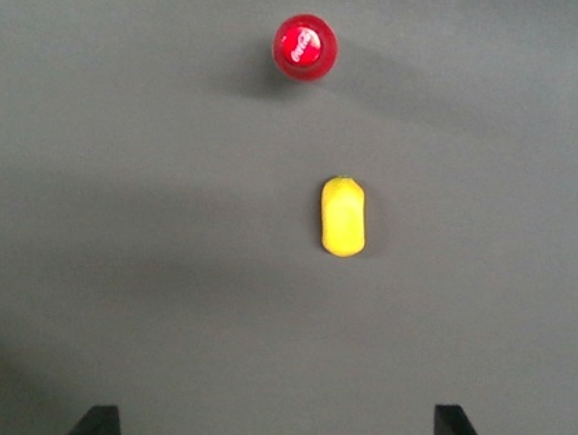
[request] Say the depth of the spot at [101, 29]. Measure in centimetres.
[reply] 51.9 cm.
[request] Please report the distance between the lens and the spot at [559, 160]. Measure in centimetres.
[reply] 53.2 cm.
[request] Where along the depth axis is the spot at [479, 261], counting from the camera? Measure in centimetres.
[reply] 56.4 cm.
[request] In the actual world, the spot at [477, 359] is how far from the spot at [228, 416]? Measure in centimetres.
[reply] 30.0 cm.
